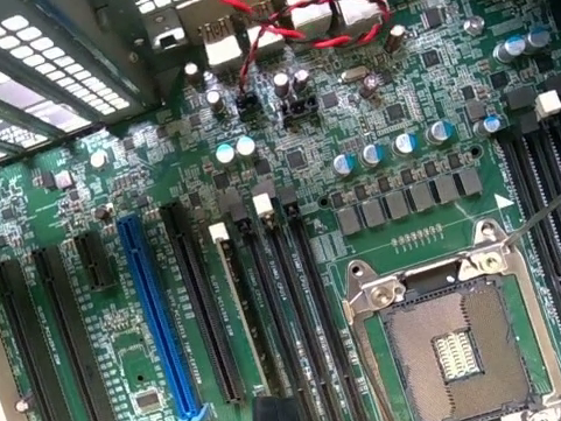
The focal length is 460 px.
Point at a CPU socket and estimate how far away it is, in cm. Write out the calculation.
Location: (456, 358)
Endpoints: (372, 391), (548, 332)
Apparent span = sqrt((548 - 372)**2 + (391 - 332)**2) = 186 px
Real span ~ 7.7 cm
Depth = focal length * real span / apparent span = 460 * 7.7 / 186 = 19.0 cm
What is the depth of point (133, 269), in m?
0.195
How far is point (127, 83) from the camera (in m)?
0.171
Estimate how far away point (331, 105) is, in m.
0.196
